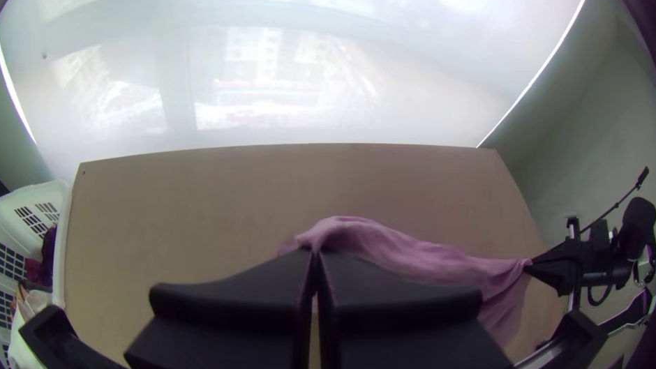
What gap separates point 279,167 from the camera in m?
0.414

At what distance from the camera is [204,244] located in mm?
302

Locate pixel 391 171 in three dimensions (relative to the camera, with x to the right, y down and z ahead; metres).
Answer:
(0.133, -0.028, 0.491)

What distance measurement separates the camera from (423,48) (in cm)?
56.5

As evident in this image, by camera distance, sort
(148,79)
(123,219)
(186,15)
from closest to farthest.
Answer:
(123,219) < (186,15) < (148,79)

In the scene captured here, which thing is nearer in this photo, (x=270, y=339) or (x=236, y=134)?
(x=270, y=339)

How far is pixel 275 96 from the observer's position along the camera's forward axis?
613 mm

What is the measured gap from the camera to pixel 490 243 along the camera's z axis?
0.468 meters

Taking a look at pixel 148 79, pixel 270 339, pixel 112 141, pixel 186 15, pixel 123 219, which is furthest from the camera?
pixel 112 141

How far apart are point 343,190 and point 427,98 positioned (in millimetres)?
543

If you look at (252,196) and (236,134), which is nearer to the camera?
(252,196)

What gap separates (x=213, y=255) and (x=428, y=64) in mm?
730

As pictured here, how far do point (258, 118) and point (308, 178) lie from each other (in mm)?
348

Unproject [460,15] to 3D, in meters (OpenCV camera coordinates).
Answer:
(0.377, -0.467, 0.469)

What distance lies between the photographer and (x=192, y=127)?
0.607 meters

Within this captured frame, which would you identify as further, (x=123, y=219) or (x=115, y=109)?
(x=115, y=109)

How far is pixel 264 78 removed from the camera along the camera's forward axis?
55.3 centimetres

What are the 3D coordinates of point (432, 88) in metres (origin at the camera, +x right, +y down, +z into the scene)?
(0.351, -0.320, 0.705)

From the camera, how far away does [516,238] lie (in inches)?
20.27

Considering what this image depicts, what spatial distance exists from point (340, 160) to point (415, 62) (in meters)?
0.414

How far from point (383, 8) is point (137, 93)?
63.6 centimetres

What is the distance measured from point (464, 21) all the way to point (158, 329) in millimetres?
794

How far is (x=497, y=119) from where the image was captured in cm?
92.8
